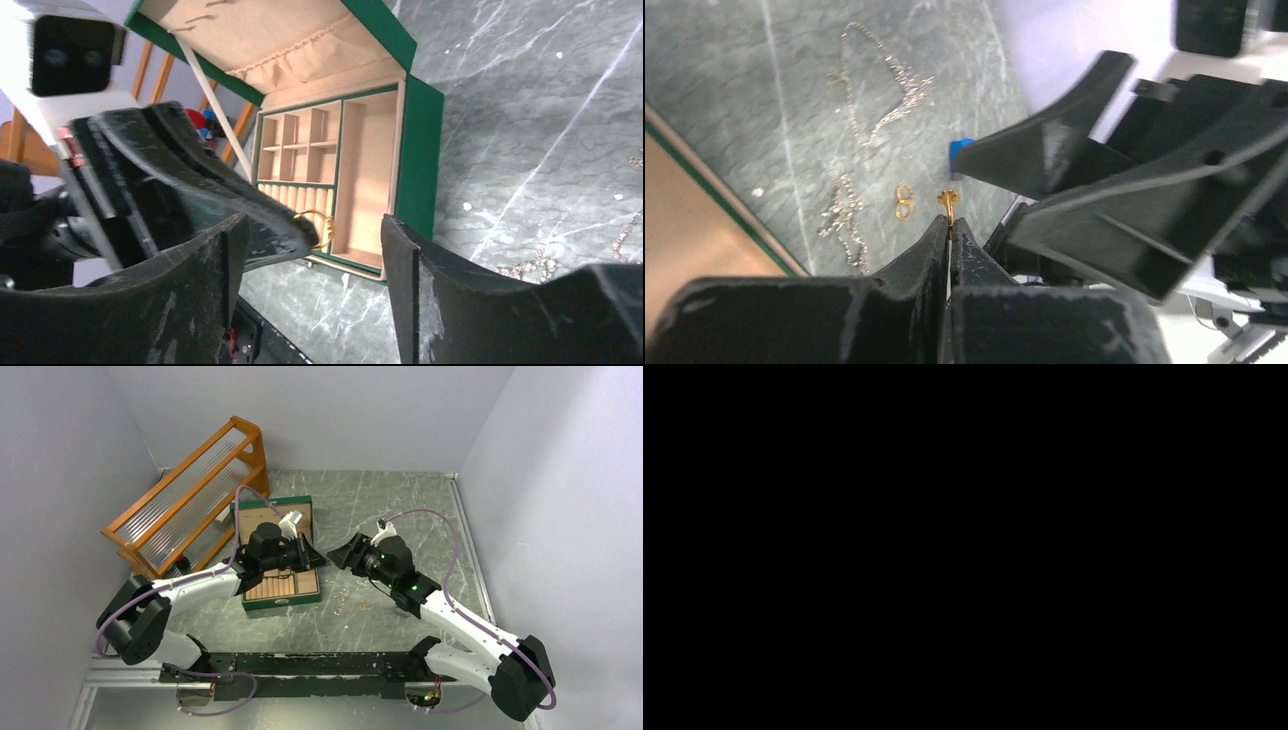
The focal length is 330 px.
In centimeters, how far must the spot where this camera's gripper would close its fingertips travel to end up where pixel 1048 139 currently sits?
7.7

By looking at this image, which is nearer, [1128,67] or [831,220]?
[1128,67]

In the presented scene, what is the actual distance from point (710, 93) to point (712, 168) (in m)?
0.049

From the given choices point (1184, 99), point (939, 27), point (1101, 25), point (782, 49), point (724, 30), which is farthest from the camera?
point (1101, 25)

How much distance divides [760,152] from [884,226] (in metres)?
0.130

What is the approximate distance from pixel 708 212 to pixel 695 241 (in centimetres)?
1.6

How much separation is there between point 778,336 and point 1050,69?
0.664m

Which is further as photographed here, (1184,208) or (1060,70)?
(1060,70)

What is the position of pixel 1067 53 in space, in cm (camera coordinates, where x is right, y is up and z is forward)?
(18.6, 23.9, 59.5)

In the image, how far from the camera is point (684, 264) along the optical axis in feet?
0.545

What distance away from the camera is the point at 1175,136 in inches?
6.26

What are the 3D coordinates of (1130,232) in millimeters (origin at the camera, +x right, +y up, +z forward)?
(67, -20, 132)

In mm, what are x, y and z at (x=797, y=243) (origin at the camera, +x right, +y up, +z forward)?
(-131, -47, 254)

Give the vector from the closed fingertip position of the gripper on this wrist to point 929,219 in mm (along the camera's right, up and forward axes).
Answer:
(-36, -24, 231)

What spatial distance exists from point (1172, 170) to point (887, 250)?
0.879 feet

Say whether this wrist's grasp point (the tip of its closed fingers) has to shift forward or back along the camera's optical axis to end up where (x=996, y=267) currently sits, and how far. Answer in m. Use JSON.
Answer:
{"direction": "back", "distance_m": 0.061}

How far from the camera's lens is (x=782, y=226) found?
24.5 centimetres

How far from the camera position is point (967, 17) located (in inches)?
18.66

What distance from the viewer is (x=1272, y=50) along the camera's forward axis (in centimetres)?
15.5

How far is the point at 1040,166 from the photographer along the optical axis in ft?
0.626

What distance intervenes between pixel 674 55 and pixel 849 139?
12.9cm

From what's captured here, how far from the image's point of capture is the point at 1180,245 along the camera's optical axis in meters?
0.137

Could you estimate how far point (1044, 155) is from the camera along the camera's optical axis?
188 mm

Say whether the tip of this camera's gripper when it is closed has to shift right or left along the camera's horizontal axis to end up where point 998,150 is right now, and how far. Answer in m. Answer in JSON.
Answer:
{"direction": "right", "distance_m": 0.023}

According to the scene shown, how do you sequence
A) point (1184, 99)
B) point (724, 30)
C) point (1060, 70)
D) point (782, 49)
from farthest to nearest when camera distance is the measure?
point (1060, 70), point (782, 49), point (724, 30), point (1184, 99)

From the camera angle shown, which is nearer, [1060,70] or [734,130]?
[734,130]

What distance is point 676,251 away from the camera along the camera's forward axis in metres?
0.164
